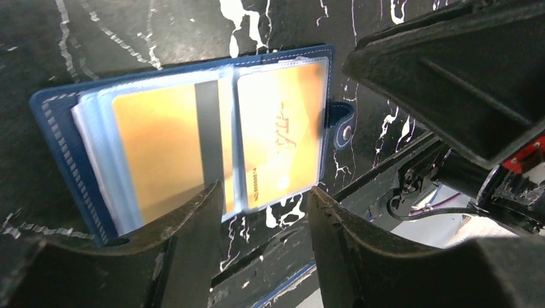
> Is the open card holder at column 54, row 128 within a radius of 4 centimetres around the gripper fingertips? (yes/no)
No
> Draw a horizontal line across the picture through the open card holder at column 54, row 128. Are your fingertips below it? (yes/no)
Yes
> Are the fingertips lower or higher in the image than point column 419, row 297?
Higher
